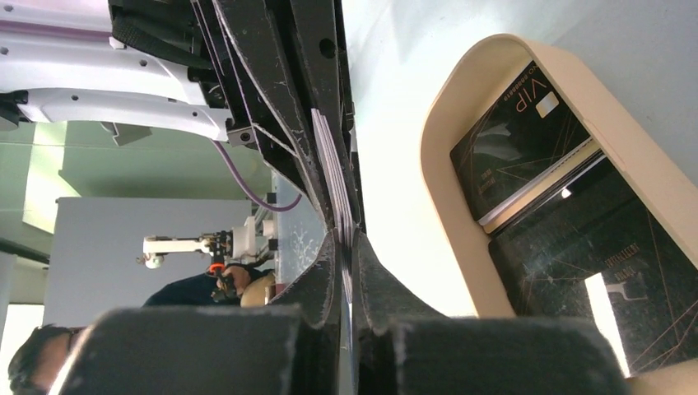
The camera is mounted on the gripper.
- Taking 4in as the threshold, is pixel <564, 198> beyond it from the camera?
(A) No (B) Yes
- B
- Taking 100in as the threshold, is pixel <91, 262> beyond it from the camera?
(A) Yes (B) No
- B
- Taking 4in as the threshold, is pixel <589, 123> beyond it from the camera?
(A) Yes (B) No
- A
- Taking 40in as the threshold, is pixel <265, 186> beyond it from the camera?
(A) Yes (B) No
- A
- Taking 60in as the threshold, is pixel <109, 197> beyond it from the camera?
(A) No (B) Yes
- B
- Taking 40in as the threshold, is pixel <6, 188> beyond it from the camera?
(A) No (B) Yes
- B
